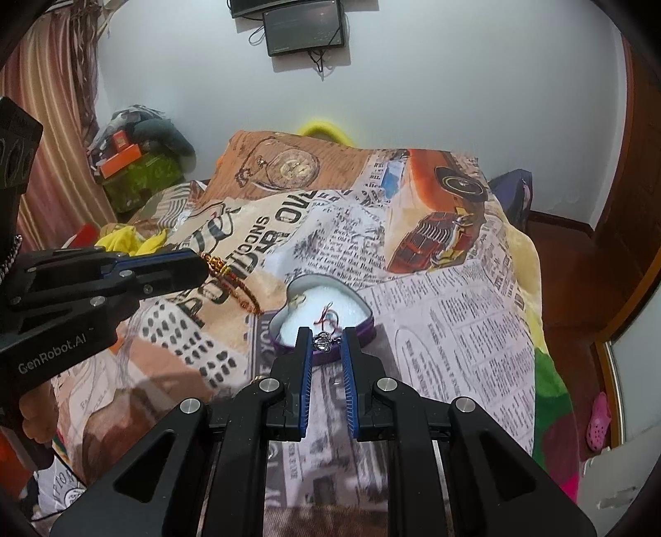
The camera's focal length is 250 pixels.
Camera-to-point at (349,308) range in centimetres?
Answer: 25.1 cm.
From this vantage point, how far off is the heart-shaped box in centimetres?
Answer: 22.8 cm.
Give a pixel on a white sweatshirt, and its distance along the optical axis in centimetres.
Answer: This image doesn't seem to have a white sweatshirt in it.
So how far away from us is the point at (458,128) in this picture in centimetres?
Answer: 105.4 cm.
